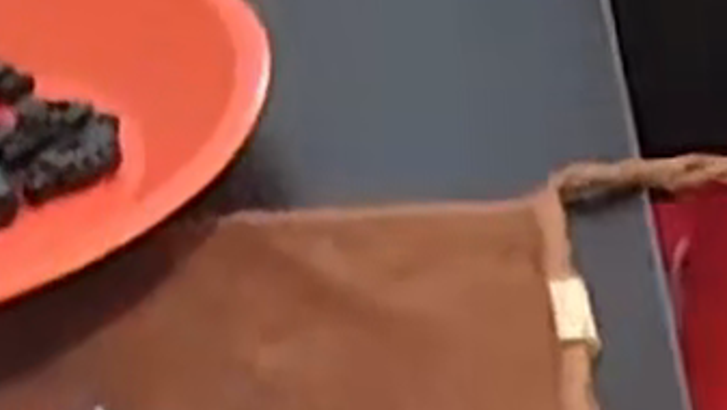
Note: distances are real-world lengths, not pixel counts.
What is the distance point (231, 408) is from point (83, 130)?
111mm

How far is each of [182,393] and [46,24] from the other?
0.16 m

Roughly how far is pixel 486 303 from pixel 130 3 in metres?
0.16

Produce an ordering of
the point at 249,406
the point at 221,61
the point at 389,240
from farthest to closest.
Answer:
1. the point at 221,61
2. the point at 389,240
3. the point at 249,406

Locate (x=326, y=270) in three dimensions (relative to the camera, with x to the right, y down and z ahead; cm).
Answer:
(-0.9, 1.5, 39.0)

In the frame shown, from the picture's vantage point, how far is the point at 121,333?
0.38 m

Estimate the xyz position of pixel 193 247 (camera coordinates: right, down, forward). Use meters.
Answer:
(-0.041, 0.010, 0.400)

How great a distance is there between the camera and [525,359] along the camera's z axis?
13.77 inches

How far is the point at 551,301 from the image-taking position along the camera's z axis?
366 millimetres

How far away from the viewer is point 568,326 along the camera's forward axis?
36.0cm

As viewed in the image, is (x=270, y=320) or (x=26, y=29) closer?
(x=270, y=320)

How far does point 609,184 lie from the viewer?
40.3 centimetres

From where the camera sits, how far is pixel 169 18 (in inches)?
18.27

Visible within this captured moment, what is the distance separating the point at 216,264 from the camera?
394 millimetres

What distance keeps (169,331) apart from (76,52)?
0.430 ft

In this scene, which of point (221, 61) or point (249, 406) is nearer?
point (249, 406)

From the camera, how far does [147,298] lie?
0.39 metres

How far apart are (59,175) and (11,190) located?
0.042ft

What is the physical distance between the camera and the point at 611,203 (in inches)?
16.09

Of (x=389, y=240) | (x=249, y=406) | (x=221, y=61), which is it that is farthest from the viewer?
(x=221, y=61)

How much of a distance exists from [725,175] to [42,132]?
17.5 centimetres

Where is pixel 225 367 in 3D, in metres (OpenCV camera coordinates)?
(-0.031, 0.036, 0.366)

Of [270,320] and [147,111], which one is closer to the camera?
[270,320]
